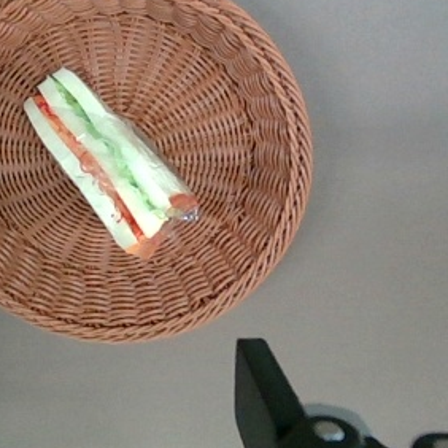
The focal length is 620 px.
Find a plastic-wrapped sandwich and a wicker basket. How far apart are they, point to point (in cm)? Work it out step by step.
Plastic-wrapped sandwich: at (134, 193), depth ≈ 39.5 cm
Wicker basket: at (169, 53), depth ≈ 47.0 cm
Offset across the image ≈ 10.3 cm
Depth offset = 47.0 − 39.5 = 7.5 cm
Distance = √(offset across the image² + depth offset²) = √(10.3² + 7.5²) = 12.7 cm
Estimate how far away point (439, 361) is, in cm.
56.2
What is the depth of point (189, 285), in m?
0.503
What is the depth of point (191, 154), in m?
0.492
